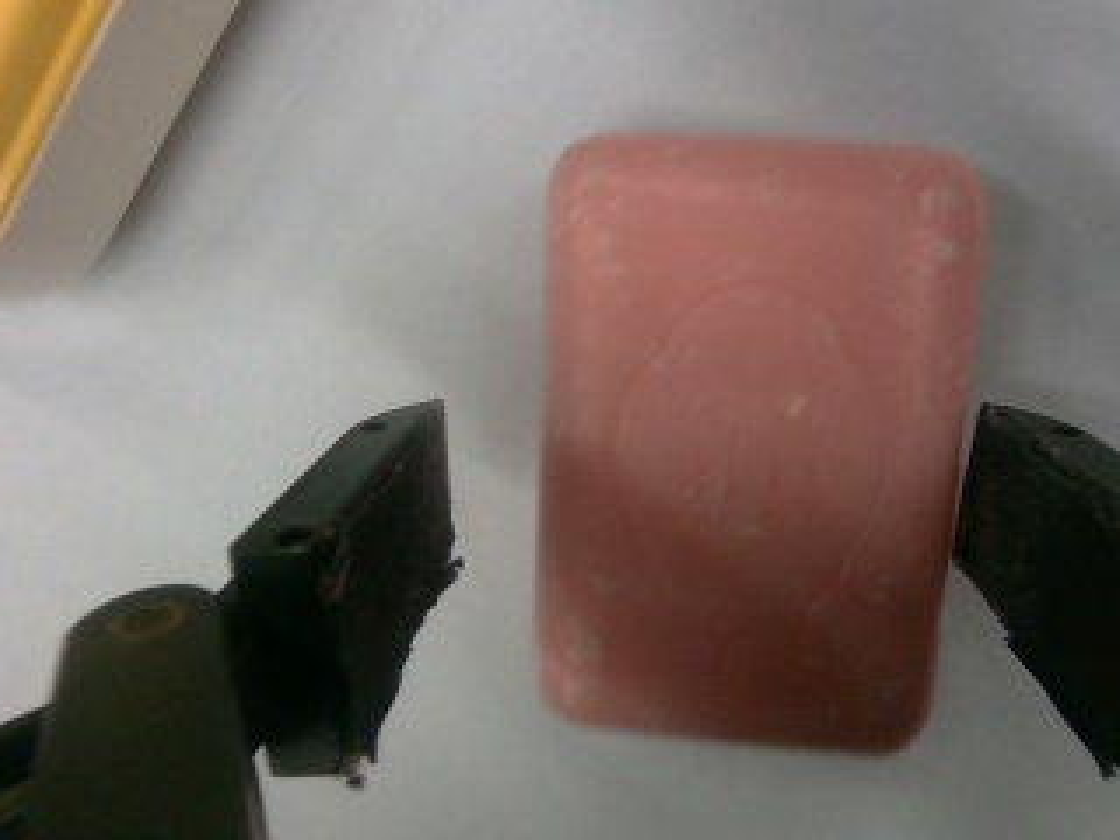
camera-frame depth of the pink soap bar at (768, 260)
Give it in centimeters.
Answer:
8.8 cm
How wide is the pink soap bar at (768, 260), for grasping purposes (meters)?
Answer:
0.051 m
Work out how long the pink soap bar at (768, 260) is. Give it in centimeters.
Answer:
7.4 cm
